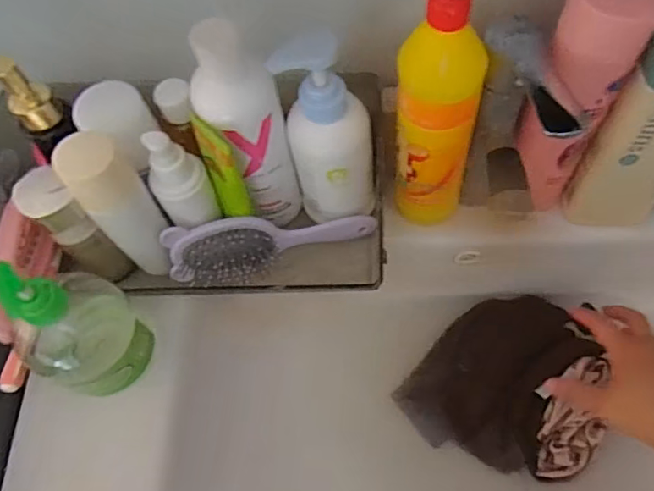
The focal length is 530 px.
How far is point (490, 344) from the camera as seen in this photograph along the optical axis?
547mm

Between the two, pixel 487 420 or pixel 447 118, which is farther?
pixel 487 420

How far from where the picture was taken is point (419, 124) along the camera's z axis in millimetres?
392

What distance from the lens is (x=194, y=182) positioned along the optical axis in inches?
16.53

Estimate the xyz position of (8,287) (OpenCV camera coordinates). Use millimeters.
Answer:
(-197, 27, 342)

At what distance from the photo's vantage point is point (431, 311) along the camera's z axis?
0.57m

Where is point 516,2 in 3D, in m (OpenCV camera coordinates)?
(0.133, -0.168, 0.367)

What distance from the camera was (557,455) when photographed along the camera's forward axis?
1.600ft

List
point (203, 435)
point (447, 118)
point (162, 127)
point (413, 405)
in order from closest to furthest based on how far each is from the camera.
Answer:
point (447, 118)
point (162, 127)
point (203, 435)
point (413, 405)

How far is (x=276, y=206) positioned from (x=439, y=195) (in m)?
0.15

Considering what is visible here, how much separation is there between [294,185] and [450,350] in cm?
24.3

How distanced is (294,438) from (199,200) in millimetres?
249

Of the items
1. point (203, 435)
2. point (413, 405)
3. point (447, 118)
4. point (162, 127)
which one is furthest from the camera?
point (413, 405)

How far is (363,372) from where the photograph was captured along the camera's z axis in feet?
1.79

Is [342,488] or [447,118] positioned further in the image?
[342,488]

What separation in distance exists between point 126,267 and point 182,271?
0.222 feet

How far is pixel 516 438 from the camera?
501 millimetres

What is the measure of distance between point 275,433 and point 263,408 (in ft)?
0.09

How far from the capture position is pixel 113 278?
0.49 metres

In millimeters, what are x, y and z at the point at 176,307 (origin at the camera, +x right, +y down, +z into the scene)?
(-136, 57, 491)

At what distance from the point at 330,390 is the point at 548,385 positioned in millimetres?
214

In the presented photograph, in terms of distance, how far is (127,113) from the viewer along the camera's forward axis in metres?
0.40

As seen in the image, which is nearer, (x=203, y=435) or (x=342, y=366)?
(x=203, y=435)
